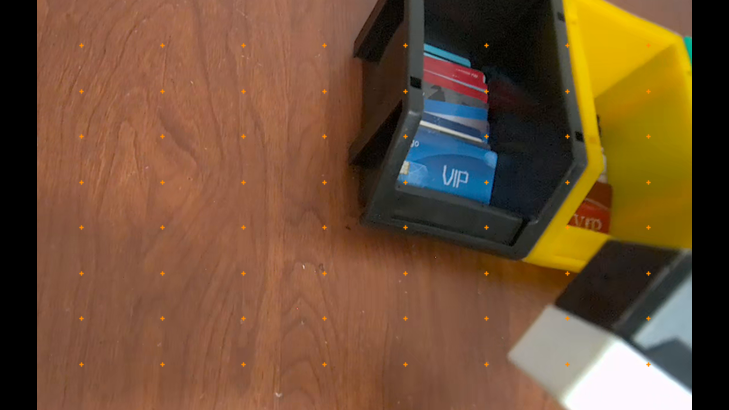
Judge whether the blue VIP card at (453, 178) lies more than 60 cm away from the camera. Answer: no
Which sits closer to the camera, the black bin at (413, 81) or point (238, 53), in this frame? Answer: The black bin at (413, 81).
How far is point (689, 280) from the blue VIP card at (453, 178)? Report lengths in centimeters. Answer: roughly 19.0 cm
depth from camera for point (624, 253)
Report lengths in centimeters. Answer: Looks like 14.3 cm.
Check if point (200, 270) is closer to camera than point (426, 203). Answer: yes
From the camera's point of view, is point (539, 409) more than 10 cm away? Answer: yes
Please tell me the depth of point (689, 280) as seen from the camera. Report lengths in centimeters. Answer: Maybe 12.1 cm.
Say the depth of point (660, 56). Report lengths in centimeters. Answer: About 37.3 cm.
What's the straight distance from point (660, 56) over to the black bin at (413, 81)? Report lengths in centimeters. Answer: It's about 24.4 cm.
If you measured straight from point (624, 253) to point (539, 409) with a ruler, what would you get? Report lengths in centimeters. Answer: Estimated: 19.1 cm.
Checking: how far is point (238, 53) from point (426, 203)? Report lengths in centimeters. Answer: ~16.8 cm
